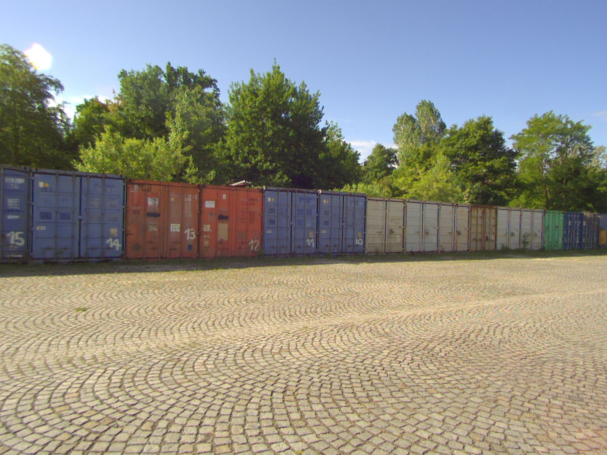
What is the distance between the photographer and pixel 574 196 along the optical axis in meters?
54.0

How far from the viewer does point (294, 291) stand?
847 cm

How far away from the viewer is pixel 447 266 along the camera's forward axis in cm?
1406

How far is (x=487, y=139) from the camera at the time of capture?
1932 inches

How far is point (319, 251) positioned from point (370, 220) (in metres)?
3.10

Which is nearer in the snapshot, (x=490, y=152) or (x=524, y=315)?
(x=524, y=315)

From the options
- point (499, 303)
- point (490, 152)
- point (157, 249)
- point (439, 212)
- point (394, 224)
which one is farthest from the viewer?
point (490, 152)

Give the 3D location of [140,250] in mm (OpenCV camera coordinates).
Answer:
(-5239, 704, 12948)

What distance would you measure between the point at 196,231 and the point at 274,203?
3284 millimetres

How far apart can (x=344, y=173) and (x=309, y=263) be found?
92.4ft

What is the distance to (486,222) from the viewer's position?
23.4m

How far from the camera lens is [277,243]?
51.7ft

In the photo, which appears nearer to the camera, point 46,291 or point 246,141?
point 46,291

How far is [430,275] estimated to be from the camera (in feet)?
38.5

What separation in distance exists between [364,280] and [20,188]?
973 centimetres

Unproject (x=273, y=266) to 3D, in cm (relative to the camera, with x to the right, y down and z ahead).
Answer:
(-89, 112, 1206)

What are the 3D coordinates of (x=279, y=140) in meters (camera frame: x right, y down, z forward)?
(-2.39, -7.99, 39.12)

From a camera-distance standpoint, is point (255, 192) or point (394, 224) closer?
point (255, 192)

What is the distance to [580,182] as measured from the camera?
52.5 metres

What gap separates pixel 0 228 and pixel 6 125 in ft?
85.4

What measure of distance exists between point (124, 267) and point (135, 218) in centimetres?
233

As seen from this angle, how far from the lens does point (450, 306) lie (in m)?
7.82

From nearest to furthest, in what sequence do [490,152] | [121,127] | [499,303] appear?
[499,303]
[121,127]
[490,152]
